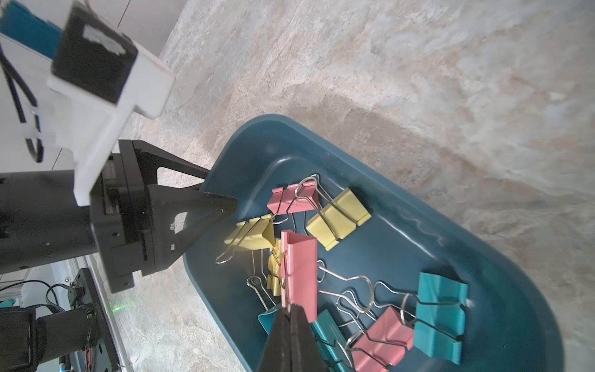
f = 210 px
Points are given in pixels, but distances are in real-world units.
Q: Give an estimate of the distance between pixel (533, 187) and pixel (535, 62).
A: 0.087m
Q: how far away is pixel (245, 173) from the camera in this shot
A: 0.227m
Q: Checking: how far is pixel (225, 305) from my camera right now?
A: 0.188m
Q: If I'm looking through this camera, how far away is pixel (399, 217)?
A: 0.172m
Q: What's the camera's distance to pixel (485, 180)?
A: 0.159m
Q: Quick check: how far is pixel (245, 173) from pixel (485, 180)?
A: 0.210m
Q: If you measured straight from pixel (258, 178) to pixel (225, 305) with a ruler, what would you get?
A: 0.126m
